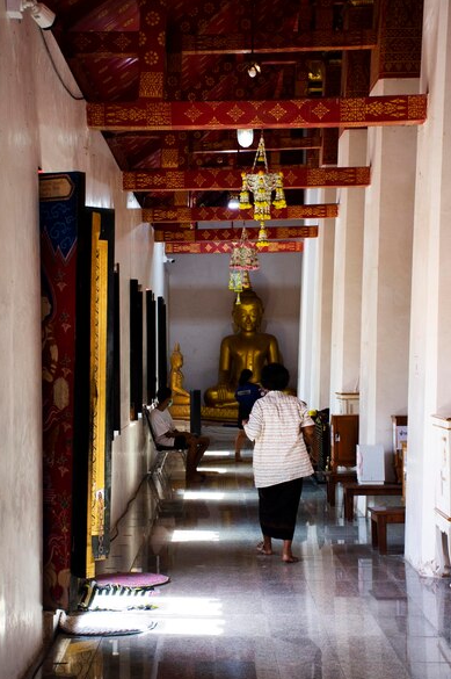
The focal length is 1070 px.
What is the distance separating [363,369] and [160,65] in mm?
3854

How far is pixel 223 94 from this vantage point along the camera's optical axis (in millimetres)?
14626

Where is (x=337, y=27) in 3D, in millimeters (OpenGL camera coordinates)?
(1416, 3928, -13519)

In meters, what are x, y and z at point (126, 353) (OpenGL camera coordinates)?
(-1.06, -0.15, -11.56)

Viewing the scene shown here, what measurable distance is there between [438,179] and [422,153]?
66 centimetres

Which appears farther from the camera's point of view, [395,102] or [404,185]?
[404,185]

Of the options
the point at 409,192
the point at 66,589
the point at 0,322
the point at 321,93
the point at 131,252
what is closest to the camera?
the point at 0,322

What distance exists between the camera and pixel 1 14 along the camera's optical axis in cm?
473

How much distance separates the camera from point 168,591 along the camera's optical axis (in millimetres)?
6869

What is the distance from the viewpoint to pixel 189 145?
47.4 feet

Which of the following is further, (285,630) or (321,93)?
(321,93)

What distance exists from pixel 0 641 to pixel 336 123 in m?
4.93

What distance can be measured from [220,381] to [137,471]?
10251 millimetres

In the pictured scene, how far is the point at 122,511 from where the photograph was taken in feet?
33.9

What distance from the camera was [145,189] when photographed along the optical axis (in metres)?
10.9

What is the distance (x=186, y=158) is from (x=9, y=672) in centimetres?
1022

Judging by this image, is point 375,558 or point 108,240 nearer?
point 108,240

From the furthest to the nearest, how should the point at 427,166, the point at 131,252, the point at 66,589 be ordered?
the point at 131,252, the point at 427,166, the point at 66,589

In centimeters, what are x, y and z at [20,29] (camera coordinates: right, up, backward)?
(-100, 151, -521)

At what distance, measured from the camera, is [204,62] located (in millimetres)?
12469

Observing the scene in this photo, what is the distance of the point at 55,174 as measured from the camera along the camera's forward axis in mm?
5623

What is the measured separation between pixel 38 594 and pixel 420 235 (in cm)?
395

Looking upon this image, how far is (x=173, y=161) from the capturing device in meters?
10.8
